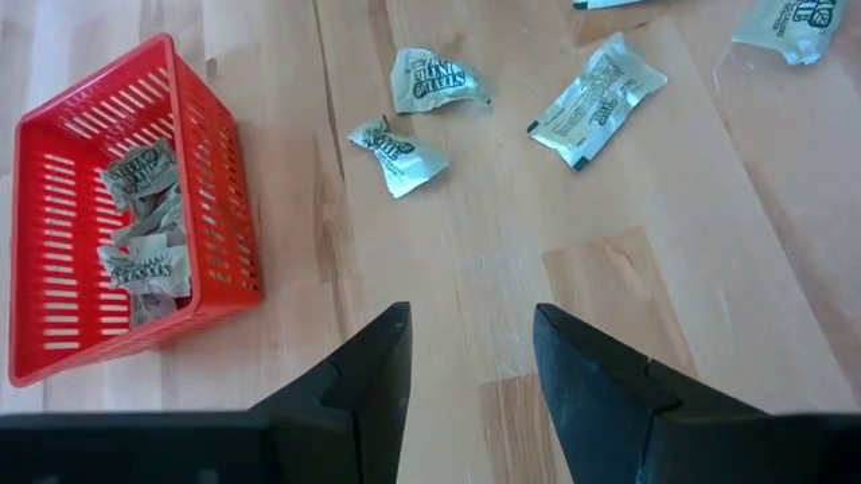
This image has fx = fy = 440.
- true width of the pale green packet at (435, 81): 1in
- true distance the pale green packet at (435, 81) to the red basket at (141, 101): 7in
